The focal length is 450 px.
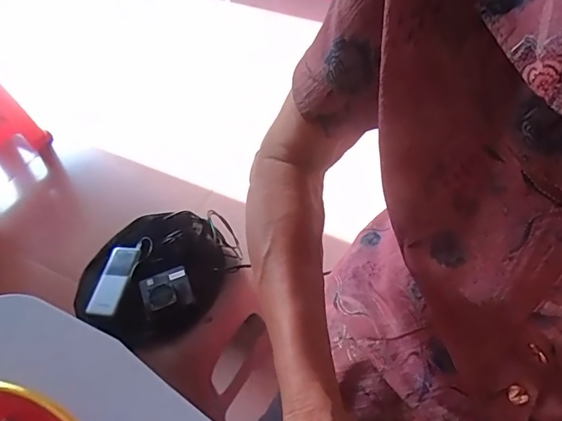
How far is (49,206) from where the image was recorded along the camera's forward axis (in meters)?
1.583

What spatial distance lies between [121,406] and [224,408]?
66.4cm

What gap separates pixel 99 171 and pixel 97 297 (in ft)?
3.092

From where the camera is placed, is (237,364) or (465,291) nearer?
(465,291)

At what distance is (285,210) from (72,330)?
176mm

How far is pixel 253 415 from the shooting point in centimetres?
93.9

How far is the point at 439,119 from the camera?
24.8cm

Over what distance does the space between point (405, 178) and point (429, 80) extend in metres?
0.063

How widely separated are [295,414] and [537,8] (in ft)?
0.709

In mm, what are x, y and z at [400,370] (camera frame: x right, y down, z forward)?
(110, 148, 406)

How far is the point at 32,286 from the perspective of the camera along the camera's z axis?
1.464 metres

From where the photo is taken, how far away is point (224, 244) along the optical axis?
0.841 meters

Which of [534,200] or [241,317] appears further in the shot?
[241,317]

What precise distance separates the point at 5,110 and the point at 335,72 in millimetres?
1713

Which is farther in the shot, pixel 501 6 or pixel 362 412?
pixel 362 412

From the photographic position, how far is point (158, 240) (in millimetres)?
803

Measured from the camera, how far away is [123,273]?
77.0 centimetres

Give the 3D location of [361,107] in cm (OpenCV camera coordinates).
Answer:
(5.5, -7.0, 30.1)

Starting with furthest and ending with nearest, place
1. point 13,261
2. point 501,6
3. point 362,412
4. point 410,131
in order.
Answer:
1. point 13,261
2. point 362,412
3. point 410,131
4. point 501,6

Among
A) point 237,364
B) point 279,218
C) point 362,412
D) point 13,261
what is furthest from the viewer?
point 13,261

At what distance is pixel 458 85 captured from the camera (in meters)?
0.236

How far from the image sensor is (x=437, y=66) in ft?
0.766

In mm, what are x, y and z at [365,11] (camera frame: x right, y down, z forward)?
(49, -115, 255)
